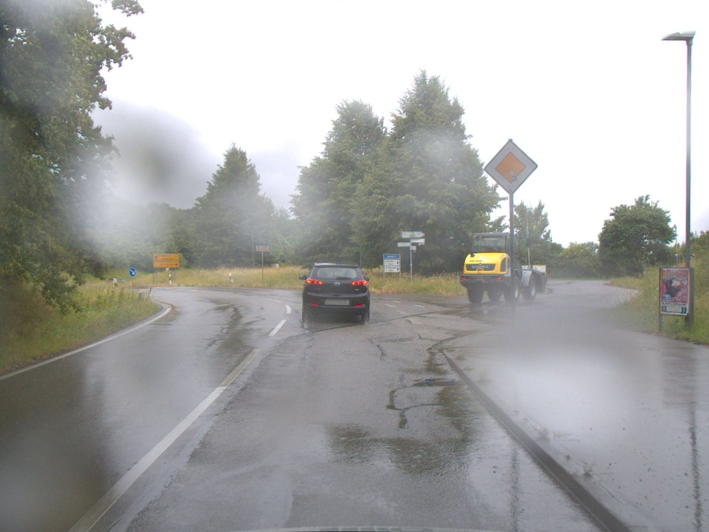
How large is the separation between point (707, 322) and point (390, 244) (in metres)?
28.4

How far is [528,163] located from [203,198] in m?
59.4

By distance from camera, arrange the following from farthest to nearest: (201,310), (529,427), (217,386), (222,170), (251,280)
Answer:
(222,170), (251,280), (201,310), (217,386), (529,427)

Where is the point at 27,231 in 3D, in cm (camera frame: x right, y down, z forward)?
(-507, -52, 1099)

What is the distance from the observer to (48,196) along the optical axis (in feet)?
46.4

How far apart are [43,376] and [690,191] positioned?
11611 mm

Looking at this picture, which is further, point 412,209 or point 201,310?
point 412,209

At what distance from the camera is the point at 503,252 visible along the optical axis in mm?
25954

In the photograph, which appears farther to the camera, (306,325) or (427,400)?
(306,325)

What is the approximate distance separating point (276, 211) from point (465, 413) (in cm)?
6190

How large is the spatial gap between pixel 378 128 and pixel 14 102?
143 feet

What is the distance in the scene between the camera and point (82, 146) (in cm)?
1607

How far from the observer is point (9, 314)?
16058mm

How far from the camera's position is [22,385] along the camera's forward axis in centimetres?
930

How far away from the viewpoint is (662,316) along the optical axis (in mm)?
15193

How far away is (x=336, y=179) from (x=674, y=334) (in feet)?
123

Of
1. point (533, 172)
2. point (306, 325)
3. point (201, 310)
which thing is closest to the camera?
point (533, 172)

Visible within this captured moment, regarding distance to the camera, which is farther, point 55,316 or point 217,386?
point 55,316

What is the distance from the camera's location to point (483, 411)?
777 centimetres

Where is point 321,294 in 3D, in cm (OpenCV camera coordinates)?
(-80, 64, 1722)

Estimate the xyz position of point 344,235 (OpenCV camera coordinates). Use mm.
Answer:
(-641, -1996, 48776)

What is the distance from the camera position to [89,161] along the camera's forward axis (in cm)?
1554

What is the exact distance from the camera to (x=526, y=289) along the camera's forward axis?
1073 inches
